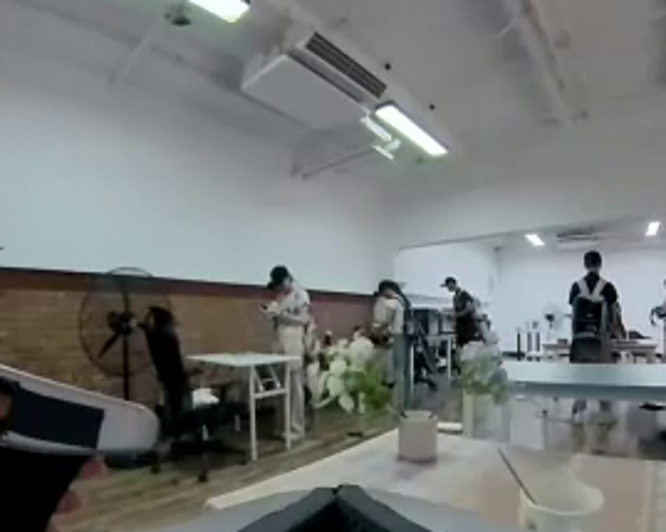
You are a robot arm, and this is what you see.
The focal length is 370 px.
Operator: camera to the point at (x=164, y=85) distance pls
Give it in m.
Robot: 2.828 m
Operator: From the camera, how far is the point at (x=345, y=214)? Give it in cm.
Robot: 426.9 cm
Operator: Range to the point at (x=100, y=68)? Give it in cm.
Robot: 255.1 cm
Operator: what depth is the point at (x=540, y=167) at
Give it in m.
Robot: 3.535 m
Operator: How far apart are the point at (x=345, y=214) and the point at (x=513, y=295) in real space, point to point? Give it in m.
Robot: 2.196 m
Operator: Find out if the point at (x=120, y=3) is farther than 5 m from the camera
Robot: No
